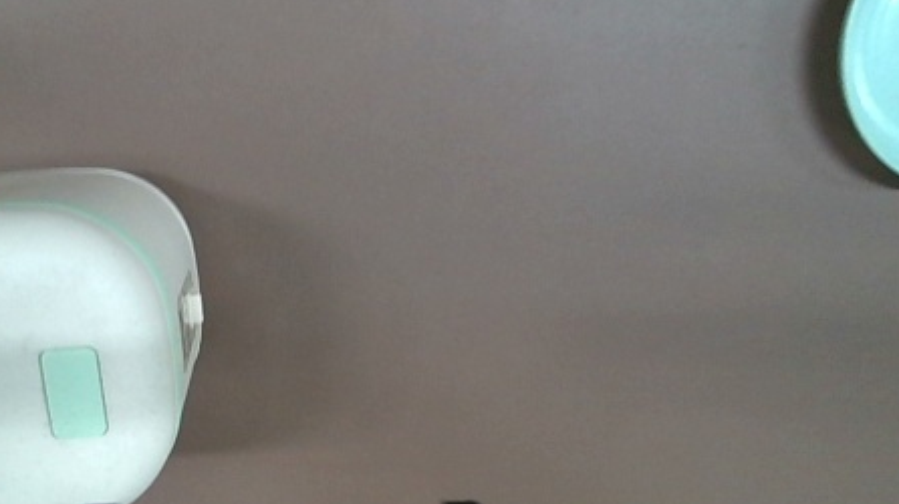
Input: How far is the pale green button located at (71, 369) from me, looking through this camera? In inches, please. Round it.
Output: 14 in.
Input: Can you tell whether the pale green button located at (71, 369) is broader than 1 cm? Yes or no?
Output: Yes.
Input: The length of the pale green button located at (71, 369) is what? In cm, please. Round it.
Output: 4 cm.
